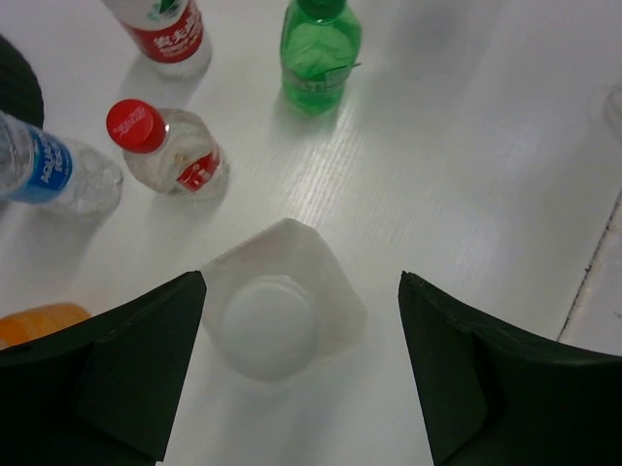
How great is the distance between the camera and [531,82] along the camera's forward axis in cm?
38.3

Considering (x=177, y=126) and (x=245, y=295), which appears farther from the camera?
(x=245, y=295)

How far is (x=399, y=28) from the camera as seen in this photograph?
1.252 ft

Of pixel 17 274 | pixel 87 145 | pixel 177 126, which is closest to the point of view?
pixel 177 126

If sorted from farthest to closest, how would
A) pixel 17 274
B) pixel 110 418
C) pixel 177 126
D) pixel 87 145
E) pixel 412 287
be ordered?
pixel 17 274 → pixel 87 145 → pixel 177 126 → pixel 412 287 → pixel 110 418

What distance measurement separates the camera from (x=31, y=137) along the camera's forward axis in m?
0.25

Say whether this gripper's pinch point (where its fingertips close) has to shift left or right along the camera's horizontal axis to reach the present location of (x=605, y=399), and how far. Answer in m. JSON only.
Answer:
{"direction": "right", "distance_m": 0.043}

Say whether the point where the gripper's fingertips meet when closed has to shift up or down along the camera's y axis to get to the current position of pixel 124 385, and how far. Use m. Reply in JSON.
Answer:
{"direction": "down", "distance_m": 0.018}

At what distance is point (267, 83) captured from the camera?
37.6 centimetres

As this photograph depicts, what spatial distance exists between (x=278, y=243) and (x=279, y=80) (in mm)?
162

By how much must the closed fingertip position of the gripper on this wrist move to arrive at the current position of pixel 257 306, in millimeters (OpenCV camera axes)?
(-49, 52, 220)

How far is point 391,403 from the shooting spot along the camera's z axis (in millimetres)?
369

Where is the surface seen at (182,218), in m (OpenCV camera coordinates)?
(-0.129, -0.014, 0.370)

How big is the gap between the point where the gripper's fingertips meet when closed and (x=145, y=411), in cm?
6.9

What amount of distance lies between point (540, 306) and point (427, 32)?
0.30 meters

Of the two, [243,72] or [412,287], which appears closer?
[412,287]

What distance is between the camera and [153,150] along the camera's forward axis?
0.23m

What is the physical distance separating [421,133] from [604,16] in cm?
22.6

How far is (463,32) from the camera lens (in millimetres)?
383

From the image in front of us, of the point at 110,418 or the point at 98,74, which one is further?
the point at 98,74

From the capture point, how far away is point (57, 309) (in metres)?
0.34

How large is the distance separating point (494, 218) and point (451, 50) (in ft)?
0.57

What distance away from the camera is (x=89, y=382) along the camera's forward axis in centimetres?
7.6

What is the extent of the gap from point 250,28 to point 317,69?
0.488 feet

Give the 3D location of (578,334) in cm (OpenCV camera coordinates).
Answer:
(26.0, 10.0, 37.1)

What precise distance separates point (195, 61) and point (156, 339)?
0.32m

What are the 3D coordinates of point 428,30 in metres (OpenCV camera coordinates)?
(0.115, -0.205, 0.382)
